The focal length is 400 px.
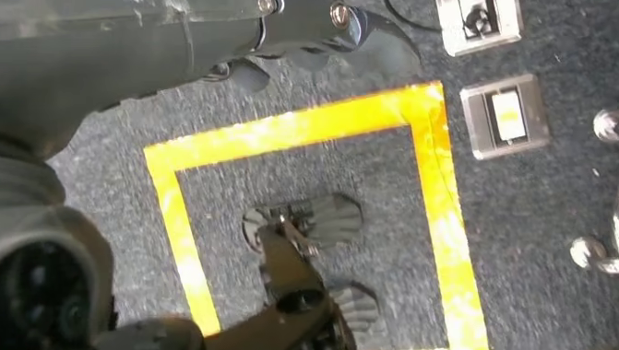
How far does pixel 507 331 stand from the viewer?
676 mm

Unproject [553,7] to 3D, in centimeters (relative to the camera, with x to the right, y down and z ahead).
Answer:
(34.2, -23.5, 54.3)

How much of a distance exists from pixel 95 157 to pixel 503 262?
0.77 m

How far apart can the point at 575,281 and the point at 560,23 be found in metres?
0.40

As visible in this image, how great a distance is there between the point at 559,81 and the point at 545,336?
1.382 ft

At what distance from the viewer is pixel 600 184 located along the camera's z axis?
587 mm

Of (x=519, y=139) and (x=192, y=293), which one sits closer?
(x=519, y=139)

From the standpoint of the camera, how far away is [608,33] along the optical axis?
536 mm

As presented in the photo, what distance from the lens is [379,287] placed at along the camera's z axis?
2.318 ft

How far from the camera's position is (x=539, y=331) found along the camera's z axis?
26.13 inches

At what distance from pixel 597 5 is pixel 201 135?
639mm

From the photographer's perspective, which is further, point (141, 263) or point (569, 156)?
point (141, 263)

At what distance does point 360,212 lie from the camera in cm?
67.8

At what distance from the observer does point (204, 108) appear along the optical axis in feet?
2.30

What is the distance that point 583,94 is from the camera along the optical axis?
1.843 ft

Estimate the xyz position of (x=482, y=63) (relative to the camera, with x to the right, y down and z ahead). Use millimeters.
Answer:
(258, -167, 582)

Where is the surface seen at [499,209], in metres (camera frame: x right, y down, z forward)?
(0.303, 0.055, 0.629)

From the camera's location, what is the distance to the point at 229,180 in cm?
72.6

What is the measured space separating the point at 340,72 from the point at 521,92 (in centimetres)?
27.2

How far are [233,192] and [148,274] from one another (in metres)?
0.28
